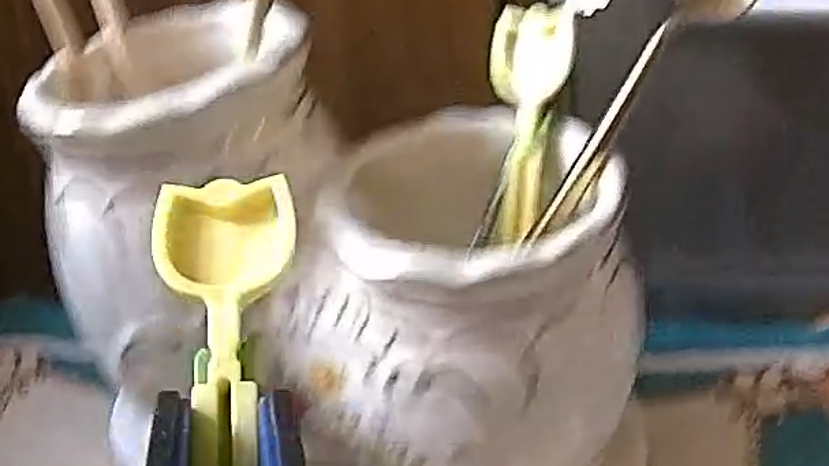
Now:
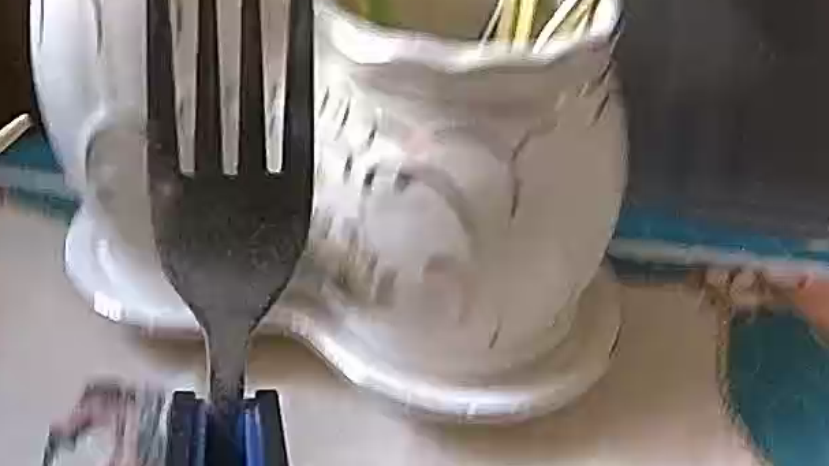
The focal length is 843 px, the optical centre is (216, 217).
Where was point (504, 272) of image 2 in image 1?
[528, 448]
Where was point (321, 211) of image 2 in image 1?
[349, 408]
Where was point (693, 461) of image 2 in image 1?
out of view
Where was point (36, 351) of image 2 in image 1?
out of view
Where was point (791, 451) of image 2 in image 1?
out of view
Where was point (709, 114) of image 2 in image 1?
[729, 187]
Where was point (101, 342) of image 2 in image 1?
out of view
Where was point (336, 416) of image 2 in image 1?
out of view
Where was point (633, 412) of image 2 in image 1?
out of view
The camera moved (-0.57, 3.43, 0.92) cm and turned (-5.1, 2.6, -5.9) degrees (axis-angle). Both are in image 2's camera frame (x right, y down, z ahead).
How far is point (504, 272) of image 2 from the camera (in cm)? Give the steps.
Same point in image 1: (528, 448)
Lens distortion: too large to triangulate
Depth by eye: about 19.3 cm
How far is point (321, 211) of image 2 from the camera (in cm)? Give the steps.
Same point in image 1: (349, 408)
Lens distortion: small
With the camera's turn undone = (349, 408) rotated by (5.1, -2.6, 5.9) degrees = (292, 340)
Disparity in y = 340 - 211 = 129 px
Pixels from centre = 340 - 217 = 123 px
Depth = (focal length * move down - pixels from centre * move ahead) / disparity = (843 * 3.43 - 123 * 0.92) / 129 = (2891.49 - 113.16) / 129 = 2778.33 / 129 = 21.5 cm
